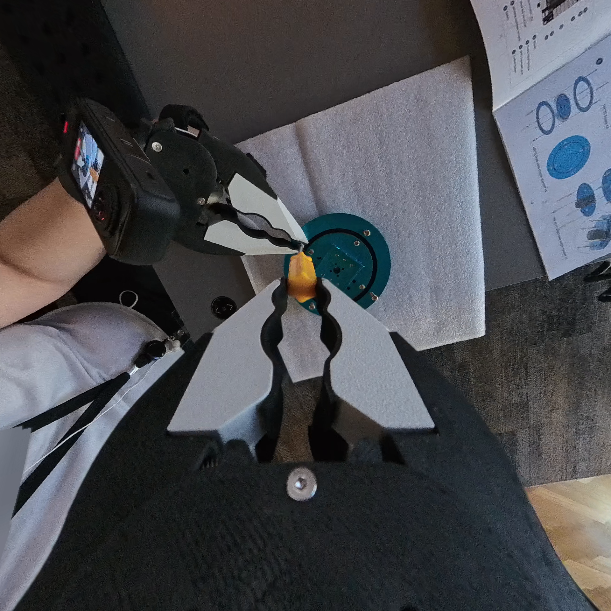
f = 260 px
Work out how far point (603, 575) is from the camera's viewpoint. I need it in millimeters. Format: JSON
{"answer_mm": 1822}
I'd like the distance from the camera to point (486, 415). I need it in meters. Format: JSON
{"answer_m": 1.303}
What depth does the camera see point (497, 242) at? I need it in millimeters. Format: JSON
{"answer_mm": 306}
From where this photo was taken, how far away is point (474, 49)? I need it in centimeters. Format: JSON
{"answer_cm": 23.9}
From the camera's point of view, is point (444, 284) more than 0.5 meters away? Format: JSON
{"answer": false}
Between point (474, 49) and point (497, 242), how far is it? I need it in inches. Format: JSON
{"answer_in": 7.5}
